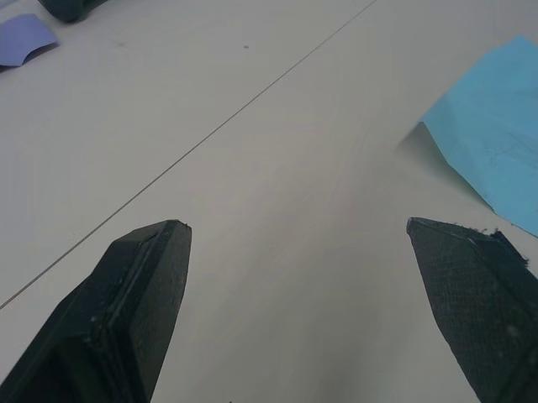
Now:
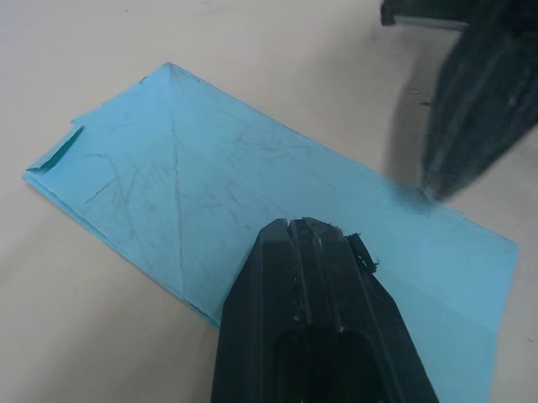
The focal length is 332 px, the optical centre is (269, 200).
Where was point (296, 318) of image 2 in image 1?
on the gripper
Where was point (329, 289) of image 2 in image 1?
on the gripper
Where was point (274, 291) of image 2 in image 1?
on the gripper
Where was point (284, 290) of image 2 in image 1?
on the gripper
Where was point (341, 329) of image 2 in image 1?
on the gripper
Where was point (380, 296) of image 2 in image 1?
on the gripper
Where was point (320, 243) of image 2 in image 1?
on the gripper
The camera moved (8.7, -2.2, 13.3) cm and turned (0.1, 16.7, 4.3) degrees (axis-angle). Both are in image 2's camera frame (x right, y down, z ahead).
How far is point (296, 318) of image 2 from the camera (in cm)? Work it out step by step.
In image 1: it moves with the camera, so can't triangulate
Depth ≈ 5.7 cm
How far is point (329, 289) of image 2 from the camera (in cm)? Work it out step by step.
In image 1: it moves with the camera, so can't triangulate
Depth ≈ 6.2 cm
